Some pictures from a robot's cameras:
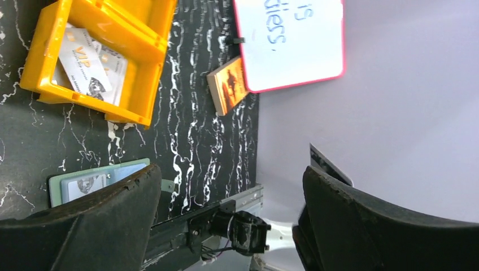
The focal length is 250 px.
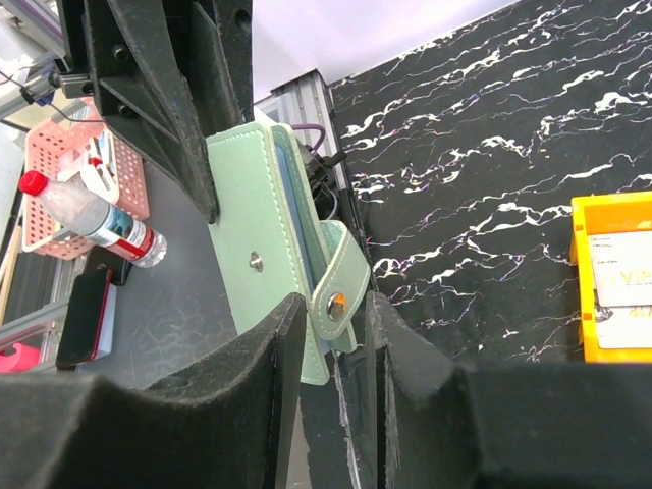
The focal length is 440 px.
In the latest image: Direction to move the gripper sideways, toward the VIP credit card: right.
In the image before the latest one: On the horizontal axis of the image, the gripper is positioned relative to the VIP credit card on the right.
